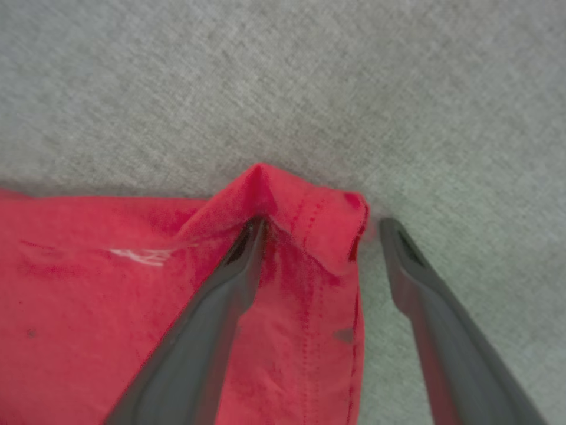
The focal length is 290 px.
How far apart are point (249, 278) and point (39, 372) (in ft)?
0.320

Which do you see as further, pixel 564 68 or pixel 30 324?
pixel 30 324

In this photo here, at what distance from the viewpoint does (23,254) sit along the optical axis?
0.334ft

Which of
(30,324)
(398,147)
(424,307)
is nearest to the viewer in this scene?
(424,307)

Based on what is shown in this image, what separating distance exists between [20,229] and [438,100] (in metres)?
0.137

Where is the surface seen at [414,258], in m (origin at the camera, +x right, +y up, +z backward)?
(0.038, -0.013, -0.080)

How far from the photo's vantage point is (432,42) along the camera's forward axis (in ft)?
0.263

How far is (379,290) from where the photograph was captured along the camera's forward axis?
10.2 centimetres

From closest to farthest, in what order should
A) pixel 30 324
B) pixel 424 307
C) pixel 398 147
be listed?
pixel 424 307
pixel 398 147
pixel 30 324

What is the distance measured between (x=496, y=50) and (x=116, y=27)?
0.367 feet

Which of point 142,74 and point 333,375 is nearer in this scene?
point 142,74

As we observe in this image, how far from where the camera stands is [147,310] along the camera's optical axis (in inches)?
4.20

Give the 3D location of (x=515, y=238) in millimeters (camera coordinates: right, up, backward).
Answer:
(85, -10, -96)

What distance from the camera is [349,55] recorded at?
82 millimetres

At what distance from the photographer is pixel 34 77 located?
8.7 cm

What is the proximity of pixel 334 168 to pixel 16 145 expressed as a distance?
0.097m

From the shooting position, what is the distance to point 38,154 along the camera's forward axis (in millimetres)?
93

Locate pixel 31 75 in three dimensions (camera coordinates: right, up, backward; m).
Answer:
(-0.072, 0.039, -0.087)

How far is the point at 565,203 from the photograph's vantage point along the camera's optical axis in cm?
9.2

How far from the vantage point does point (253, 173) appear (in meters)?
0.089

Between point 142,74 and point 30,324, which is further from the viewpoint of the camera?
point 30,324

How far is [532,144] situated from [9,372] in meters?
0.208

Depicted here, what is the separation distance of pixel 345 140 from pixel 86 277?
0.097m
